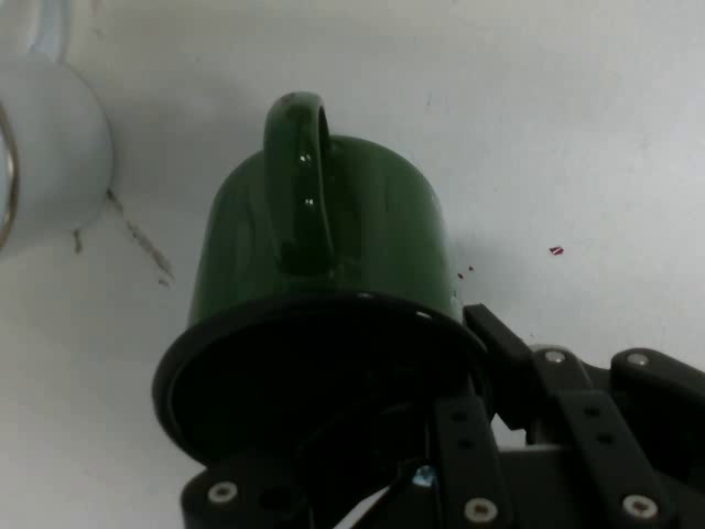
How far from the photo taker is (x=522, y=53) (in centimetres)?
22.5

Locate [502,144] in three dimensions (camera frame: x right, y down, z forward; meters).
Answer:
(0.052, -0.041, 0.232)

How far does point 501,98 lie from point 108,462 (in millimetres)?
206

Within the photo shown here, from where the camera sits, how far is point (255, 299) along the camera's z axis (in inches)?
5.34

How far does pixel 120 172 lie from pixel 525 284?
0.153 metres

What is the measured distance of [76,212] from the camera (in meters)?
0.228

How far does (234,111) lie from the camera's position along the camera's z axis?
23.6 centimetres

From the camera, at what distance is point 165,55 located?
0.767ft

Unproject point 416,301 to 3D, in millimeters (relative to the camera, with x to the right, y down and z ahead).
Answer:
(14, 8, 143)

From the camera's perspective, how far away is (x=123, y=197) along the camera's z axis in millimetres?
246

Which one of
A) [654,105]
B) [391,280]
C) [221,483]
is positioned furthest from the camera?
[654,105]

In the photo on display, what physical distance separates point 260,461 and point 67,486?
0.631 feet

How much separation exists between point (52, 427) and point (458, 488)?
0.722 feet

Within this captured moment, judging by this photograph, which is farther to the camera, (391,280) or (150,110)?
(150,110)

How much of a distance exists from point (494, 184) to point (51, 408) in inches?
7.56

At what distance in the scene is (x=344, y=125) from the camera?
0.234 m

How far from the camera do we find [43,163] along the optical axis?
0.651ft

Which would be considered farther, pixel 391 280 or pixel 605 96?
pixel 605 96

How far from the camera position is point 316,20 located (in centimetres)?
22.8

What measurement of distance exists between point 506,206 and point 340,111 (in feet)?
0.220

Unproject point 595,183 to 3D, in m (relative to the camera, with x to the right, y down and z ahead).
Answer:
(0.084, -0.028, 0.232)

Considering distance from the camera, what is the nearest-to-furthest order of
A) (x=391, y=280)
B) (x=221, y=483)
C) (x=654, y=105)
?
(x=221, y=483) < (x=391, y=280) < (x=654, y=105)

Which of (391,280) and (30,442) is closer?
(391,280)
